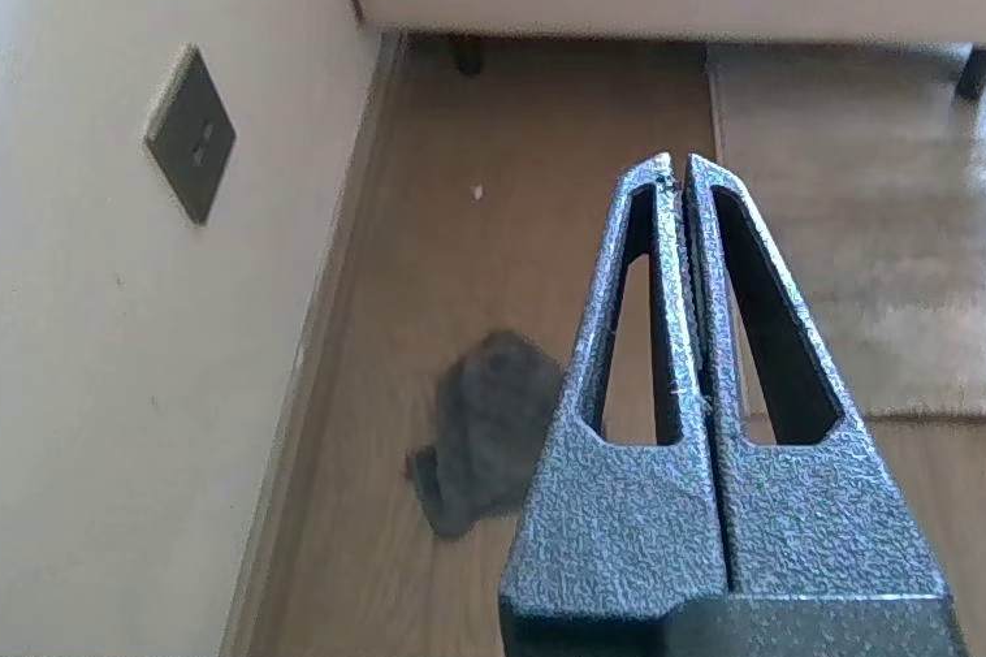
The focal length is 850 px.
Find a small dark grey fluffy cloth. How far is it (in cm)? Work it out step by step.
Position in the image: (504, 383)
Edge pixels: (442, 536), (523, 338)
Apparent span = sqrt((523 - 442)**2 + (536 - 338)**2) = 214 px
Physical span ~ 20.4 cm
Distance = focal length * physical span / apparent span = 850 * 20.4 / 214 = 81.0 cm
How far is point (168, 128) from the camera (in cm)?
50.9
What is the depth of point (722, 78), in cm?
109.4
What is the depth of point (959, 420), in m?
0.823
